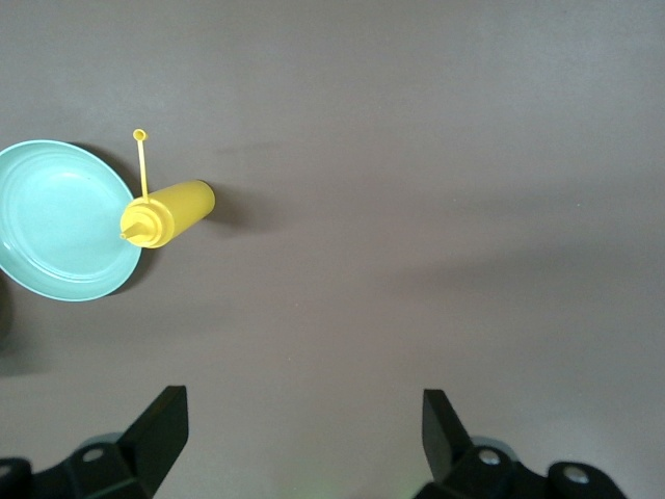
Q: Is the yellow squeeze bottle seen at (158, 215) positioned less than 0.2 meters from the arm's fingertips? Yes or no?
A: no
